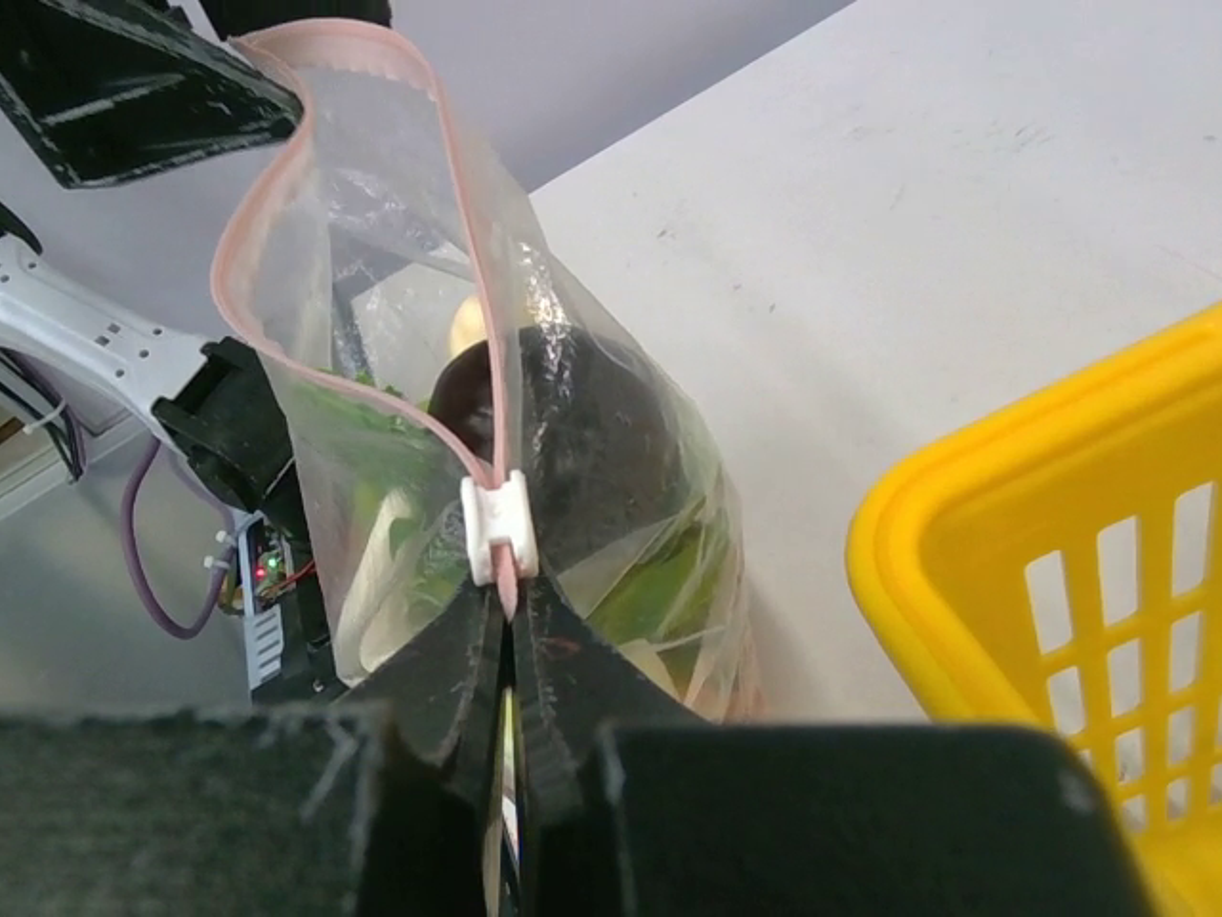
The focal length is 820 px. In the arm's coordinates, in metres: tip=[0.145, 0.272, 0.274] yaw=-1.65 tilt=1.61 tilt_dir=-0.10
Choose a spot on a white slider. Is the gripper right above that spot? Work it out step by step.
White slider: pixel (499, 530)
Going straight down, the gripper lands at: (782, 912)
Error right in the image ≈ 0.012 m (measured parallel to the ground, though from here the point appears left of the landing spot)
Error up in the image ≈ -0.014 m (measured parallel to the ground, though from here the point appears above the landing spot)
Image right, in the arm's axes = (cos(yaw), sin(yaw)) = (cos(-1.65), sin(-1.65)) = (-0.079, -0.997)
Image up, in the arm's axes = (-sin(yaw), cos(yaw)) = (0.997, -0.079)
Move = error right × image right + error up × image up = 0.012 × (-0.079, -0.997) + (-0.014) × (0.997, -0.079) = (-0.015, -0.011) m
Goal = tip + move = (0.145, 0.272) + (-0.015, -0.011) = (0.130, 0.261) m
Length of the move = √((-0.015)² + (-0.011)²) = 0.019 m
Lined up (within 0.02 m)? 0.019 < 0.02, so yes
